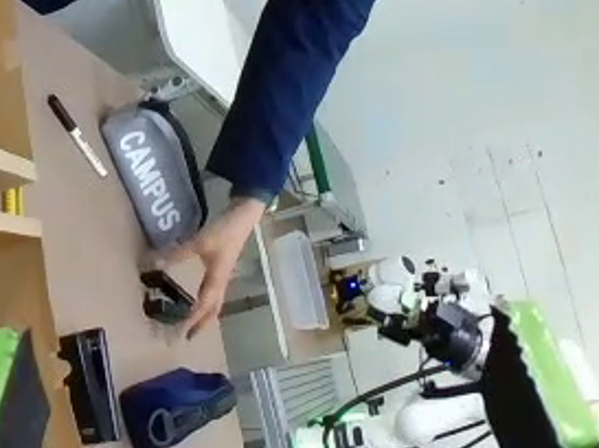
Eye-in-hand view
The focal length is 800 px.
Is the width of the grey case seen at (150,150) smaller than 2 in?
1. No 2. Yes
1. No
what sideways direction should the grey case seen at (150,150) move in to be centred in the image horizontally?
1. right 2. left
1. right
